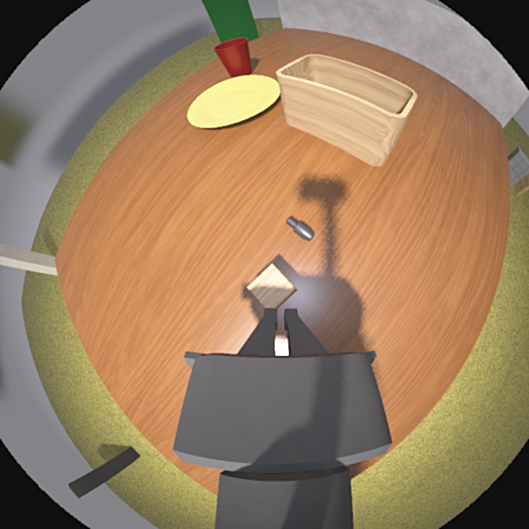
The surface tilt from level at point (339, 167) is 0°.
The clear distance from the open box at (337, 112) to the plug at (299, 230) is 13 cm.
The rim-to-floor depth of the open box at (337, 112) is 8 cm.
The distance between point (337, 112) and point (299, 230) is 15 cm.
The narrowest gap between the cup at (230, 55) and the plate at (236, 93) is 2 cm.
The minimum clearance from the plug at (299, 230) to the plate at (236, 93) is 18 cm.
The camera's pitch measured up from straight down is 15°.
